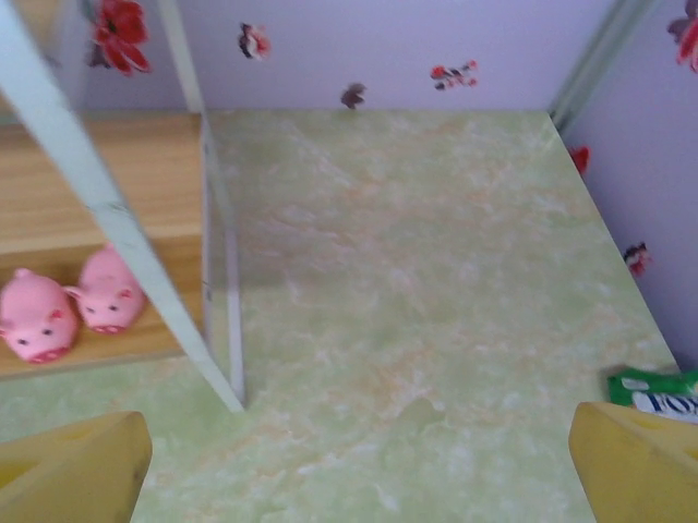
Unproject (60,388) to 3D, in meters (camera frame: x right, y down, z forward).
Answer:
(-0.257, 0.112, 0.371)

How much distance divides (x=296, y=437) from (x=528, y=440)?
8.34 inches

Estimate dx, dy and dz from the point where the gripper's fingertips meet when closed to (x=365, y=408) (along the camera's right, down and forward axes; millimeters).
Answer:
(11, 97, 295)

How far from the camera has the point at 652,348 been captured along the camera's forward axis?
1.473 feet

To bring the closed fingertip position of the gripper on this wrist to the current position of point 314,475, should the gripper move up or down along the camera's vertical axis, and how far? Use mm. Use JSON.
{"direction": "down", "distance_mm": 143}

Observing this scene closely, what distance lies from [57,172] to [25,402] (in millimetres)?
210

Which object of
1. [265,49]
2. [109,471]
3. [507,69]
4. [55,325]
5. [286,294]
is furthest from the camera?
[507,69]

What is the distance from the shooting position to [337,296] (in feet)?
1.459

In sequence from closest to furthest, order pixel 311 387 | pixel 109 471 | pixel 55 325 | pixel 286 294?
1. pixel 109 471
2. pixel 55 325
3. pixel 311 387
4. pixel 286 294

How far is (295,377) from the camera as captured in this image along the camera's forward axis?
397 mm

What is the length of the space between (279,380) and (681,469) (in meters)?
0.359

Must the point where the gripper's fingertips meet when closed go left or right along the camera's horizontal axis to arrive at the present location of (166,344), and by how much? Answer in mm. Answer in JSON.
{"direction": "left", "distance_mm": 106}

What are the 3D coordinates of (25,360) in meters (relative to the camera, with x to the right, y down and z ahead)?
(-0.169, 0.051, 0.217)

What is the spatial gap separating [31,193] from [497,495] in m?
0.428

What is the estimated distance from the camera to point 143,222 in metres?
0.279

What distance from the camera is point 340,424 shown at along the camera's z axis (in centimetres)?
37.9

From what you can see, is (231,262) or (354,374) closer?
(354,374)

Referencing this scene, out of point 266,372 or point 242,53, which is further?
point 242,53

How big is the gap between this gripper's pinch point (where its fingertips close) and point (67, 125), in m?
0.101

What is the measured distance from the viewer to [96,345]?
23.2 cm

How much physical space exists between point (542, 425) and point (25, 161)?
1.566ft

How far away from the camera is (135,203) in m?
0.287

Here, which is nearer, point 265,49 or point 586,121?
point 265,49

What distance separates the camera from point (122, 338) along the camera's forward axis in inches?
9.27

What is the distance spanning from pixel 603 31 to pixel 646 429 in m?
0.620

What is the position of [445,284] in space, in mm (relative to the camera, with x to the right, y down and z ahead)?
(102, 25, 465)

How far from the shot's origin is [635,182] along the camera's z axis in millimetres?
528
